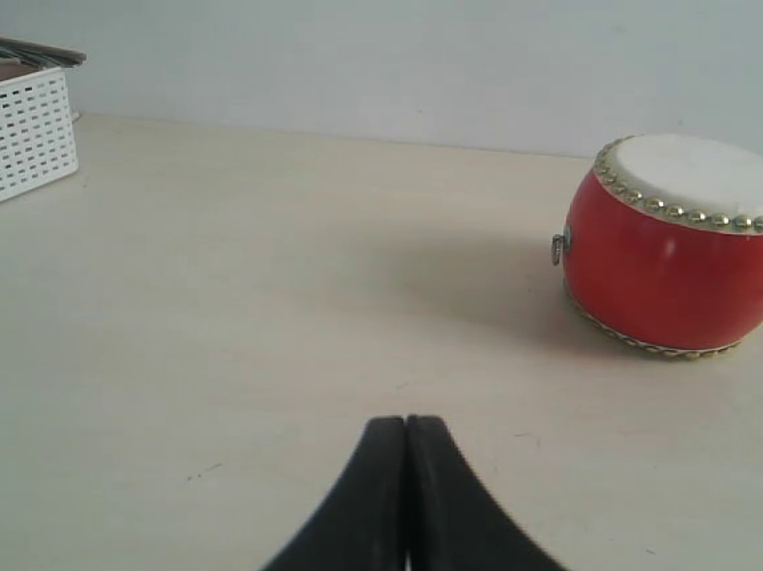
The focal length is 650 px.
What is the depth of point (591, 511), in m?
0.32
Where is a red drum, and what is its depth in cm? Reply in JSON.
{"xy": [681, 245], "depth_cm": 36.3}
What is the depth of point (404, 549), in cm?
9.6
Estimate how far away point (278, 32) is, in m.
0.62
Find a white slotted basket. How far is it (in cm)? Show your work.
Pixel: (23, 113)
Opposite edges: (12, 79), (27, 191)
Size in pixels = √((27 - 12)² + (191 - 79)²) = 113 px
Real size ≈ 8.9 cm
Depth = focal length · real size / size in pixels = 650 · 8.9 / 113 = 51.2 cm
